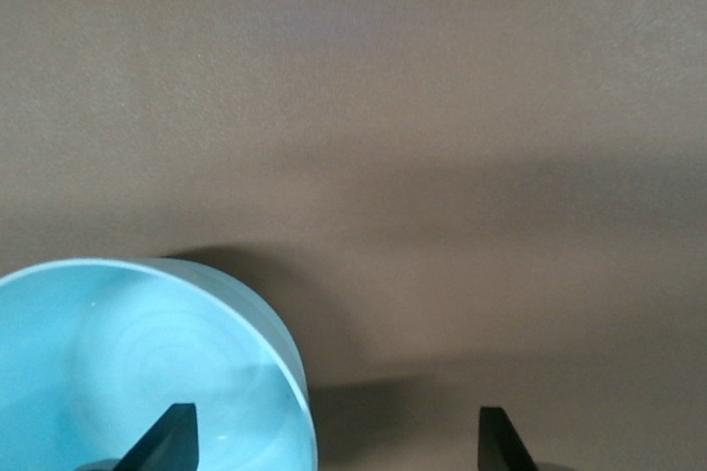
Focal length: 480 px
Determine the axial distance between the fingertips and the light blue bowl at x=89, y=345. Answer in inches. 0.6
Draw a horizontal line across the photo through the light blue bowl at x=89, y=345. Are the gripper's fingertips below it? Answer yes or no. yes
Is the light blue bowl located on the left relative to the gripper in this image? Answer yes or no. yes
